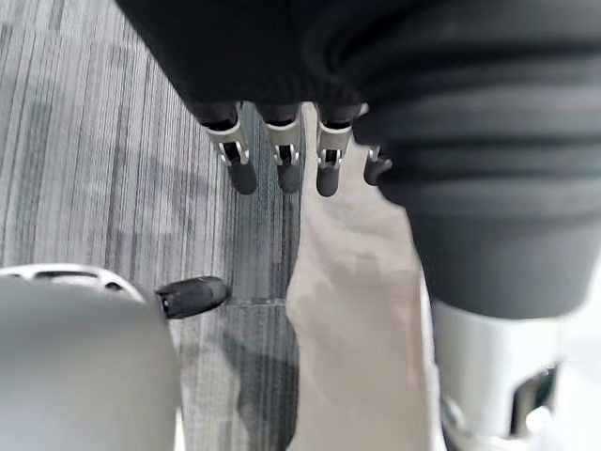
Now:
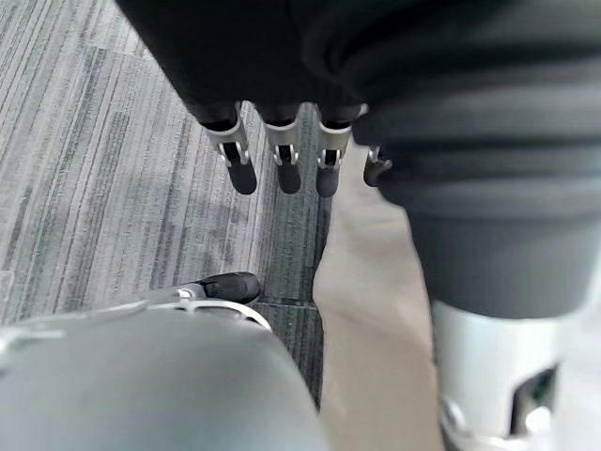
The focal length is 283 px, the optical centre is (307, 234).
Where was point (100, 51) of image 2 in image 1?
[4, 27]
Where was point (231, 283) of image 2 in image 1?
[194, 290]
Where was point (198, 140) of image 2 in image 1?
[139, 132]
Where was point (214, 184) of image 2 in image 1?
[164, 183]
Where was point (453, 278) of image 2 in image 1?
on the gripper
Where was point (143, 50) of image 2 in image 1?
[58, 22]
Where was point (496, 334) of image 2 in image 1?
on the gripper
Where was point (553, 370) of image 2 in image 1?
on the gripper
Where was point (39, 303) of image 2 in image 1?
out of view
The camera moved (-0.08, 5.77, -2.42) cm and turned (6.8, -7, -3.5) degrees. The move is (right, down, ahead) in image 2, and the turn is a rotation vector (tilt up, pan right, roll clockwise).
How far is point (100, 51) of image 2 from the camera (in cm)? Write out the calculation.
Same point in image 1: (4, 27)
Lens distortion: too large to triangulate
Estimated depth ≈ 56.8 cm
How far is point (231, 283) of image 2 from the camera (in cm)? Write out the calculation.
Same point in image 1: (194, 290)
Lens distortion: small
Corrected for the turn = (194, 290) rotated by (-6.8, 7, 3.5) degrees = (226, 317)
Parallax in y = 317 - 283 = 34 px
Pixels from centre = 317 - 234 = 83 px
Depth = (focal length * move down - pixels from centre * move ahead) / parallax = (283 * 5.77 - 83 * (-2.42)) / 34 = (1632.91 - (-200.86)) / 34 = 1833.77 / 34 = 53.9 cm
